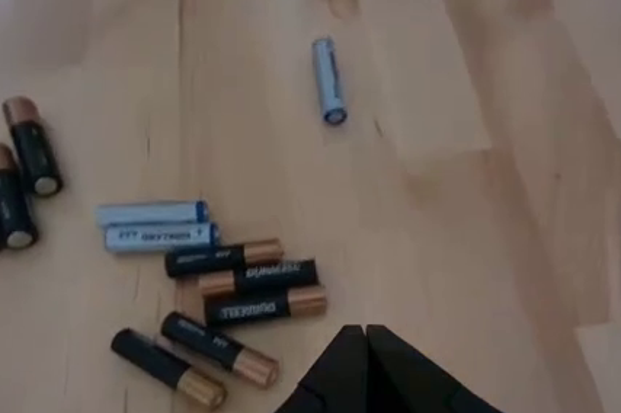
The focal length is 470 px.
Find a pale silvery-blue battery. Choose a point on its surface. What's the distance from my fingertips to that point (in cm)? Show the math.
Where the fingertips would meet: pixel (361, 347), depth ~ 11.0 cm
Pale silvery-blue battery: pixel (170, 211), depth ~ 18.2 cm
Forward = object depth - fingertip depth = 18.2 - 11.0 = 7.2 cm
Right of the fingertips ~ -6.7 cm
Down from the fingertips ~ -4.0 cm
Total distance = sqrt(forward**2 + right**2 + down**2) = sqrt(7.2**2 + (-6.7)**2 + (-4.0)**2) = 10.6 cm
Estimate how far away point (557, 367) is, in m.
0.159
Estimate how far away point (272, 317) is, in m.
0.167
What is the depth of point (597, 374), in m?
0.157
